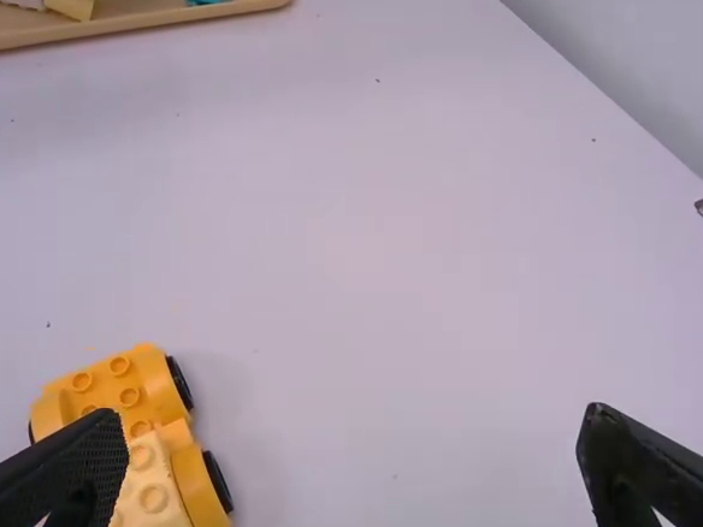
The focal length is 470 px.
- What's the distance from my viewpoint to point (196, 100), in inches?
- In this image, the depth of point (196, 100) is roughly 13.6 in.
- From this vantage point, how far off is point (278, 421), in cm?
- Point (278, 421) has a depth from the camera of 22.5 cm.
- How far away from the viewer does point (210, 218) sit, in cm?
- Point (210, 218) appears at a camera distance of 28.7 cm.
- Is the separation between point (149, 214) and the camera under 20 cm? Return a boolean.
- false
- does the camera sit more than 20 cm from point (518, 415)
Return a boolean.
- true
